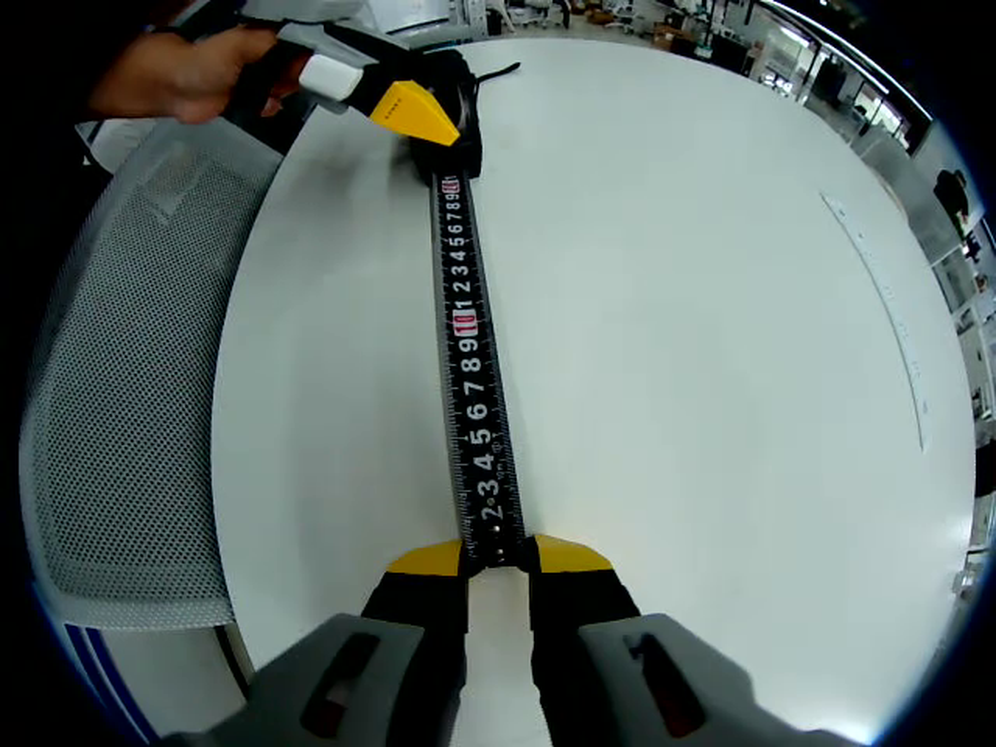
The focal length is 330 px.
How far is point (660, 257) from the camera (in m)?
0.160
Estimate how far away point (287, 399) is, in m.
0.150
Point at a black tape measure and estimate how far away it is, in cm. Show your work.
Pixel: (483, 462)
Edge pixels: (442, 375), (499, 366)
Apparent size = √((499 − 442)² + (375 − 366)²) = 58 px
True size ≈ 2.3 cm
Depth = focal length × true size / apparent size = 330 × 2.3 / 58 = 13.1 cm
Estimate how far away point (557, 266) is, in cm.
16.1
